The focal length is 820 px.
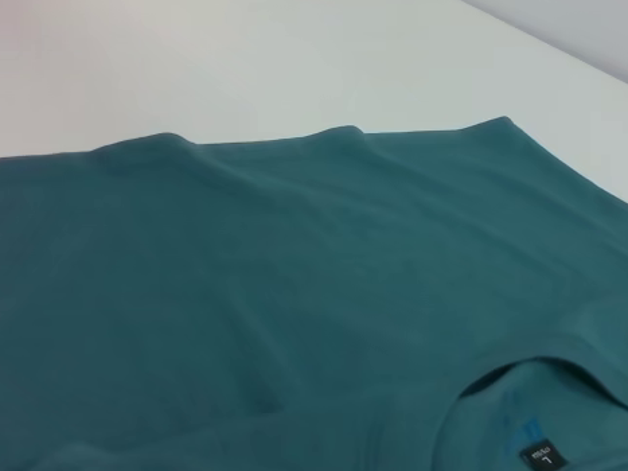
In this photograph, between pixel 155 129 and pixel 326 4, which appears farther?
pixel 326 4

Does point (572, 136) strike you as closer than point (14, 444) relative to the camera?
No

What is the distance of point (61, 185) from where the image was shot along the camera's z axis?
1.502 ft

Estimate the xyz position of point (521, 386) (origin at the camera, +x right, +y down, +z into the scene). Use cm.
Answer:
(9.8, 7.2, 38.5)

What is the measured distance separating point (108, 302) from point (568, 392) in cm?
22.0

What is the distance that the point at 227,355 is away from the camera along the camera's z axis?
1.179 feet

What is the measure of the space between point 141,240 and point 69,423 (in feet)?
0.45

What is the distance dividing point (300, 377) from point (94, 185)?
18.3 cm

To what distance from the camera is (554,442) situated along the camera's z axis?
0.35m

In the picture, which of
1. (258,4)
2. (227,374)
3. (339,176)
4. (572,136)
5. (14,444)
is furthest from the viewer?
(258,4)

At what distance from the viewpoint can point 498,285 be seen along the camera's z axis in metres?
0.46

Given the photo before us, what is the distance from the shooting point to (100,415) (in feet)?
1.03

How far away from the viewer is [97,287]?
38.4cm

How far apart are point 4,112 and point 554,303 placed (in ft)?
1.16

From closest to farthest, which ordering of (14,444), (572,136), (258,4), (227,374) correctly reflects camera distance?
(14,444) < (227,374) < (572,136) < (258,4)

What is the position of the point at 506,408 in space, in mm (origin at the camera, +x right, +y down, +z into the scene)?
(87, 79, 369)

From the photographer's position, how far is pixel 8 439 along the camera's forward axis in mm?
295

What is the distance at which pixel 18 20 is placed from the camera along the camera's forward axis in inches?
26.50

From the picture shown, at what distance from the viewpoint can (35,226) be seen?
1.369 ft

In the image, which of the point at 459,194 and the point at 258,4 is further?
the point at 258,4

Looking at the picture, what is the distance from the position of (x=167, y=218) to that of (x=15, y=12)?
335mm

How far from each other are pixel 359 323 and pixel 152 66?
337 mm

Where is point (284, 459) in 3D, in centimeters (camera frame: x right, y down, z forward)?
(-1.1, 8.6, 31.2)
